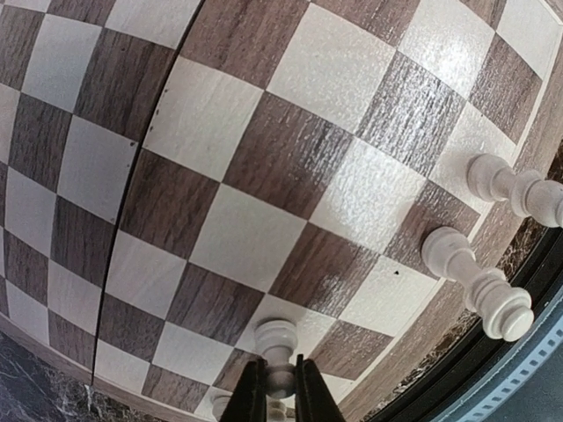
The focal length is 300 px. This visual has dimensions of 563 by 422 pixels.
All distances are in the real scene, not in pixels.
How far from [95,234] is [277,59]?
0.281ft

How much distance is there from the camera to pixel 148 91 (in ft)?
0.266

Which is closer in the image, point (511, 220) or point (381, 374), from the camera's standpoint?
point (511, 220)

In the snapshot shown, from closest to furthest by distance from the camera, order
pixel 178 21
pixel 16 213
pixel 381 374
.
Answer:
pixel 178 21 < pixel 16 213 < pixel 381 374

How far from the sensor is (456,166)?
89mm

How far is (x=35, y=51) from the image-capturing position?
0.243 feet

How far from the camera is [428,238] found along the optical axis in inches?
3.78

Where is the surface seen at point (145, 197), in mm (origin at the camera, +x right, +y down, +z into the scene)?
(-42, -5, 92)

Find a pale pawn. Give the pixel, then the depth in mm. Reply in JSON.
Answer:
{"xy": [281, 338], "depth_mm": 100}

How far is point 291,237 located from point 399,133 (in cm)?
4.8

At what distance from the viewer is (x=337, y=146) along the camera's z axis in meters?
0.087

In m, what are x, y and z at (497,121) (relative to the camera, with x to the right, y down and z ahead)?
(0.079, -0.032, 0.083)

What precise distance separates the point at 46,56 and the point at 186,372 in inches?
5.53

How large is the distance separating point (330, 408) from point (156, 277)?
0.073 meters

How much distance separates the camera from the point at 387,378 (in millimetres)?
123

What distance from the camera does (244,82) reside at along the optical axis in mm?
81

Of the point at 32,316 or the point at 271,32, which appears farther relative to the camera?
the point at 32,316

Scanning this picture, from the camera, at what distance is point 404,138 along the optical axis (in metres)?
0.086
